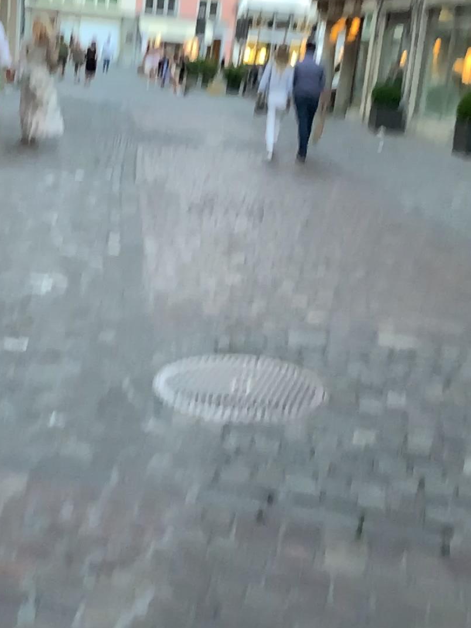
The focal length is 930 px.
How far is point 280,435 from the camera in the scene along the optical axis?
3196 mm

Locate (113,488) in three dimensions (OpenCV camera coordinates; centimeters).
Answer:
(-37, 52, 287)

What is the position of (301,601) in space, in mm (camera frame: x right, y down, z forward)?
(165, 718, 2425)

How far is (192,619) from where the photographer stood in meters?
2.29

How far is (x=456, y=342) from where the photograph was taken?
4.25 meters

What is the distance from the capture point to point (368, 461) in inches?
120

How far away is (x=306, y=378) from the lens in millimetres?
3651

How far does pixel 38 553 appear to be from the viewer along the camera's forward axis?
2.47 meters

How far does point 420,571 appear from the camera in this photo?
2.59 m

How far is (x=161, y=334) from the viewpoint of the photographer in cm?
414

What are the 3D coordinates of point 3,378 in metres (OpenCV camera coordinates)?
(-0.88, 0.24, 3.55)

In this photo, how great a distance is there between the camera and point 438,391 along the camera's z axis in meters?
3.65
